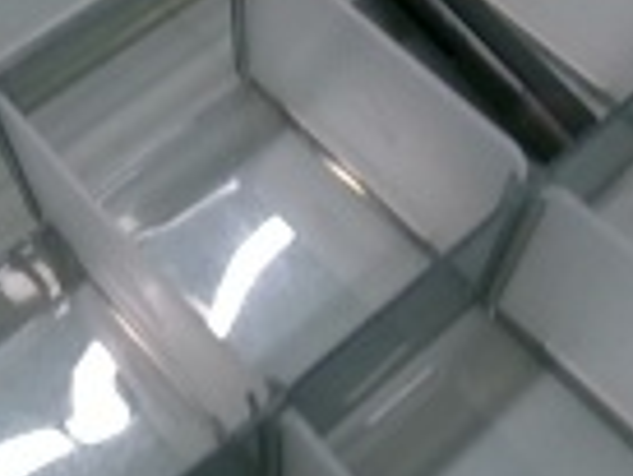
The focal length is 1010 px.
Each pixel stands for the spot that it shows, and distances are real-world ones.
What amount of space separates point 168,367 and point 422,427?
4.3cm

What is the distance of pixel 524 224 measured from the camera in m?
0.147

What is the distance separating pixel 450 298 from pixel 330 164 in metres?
0.044

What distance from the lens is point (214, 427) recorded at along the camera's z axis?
0.530ft

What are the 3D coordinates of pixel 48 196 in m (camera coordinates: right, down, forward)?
(-0.044, -0.007, 0.161)

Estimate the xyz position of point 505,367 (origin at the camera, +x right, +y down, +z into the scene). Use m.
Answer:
(0.031, 0.021, 0.171)

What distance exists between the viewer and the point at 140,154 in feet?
0.616

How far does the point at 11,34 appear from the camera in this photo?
20.1 cm

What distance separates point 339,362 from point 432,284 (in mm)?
16

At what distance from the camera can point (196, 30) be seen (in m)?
0.200

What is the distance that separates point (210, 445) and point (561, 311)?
5.9 centimetres

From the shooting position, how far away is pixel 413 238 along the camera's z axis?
18.2cm

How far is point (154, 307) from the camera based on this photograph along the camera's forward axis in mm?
147

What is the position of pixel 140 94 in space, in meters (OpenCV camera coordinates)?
(-0.035, -0.028, 0.194)

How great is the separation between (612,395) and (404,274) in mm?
39

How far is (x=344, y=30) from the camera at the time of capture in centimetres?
15.5

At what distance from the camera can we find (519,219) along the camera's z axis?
0.148 metres
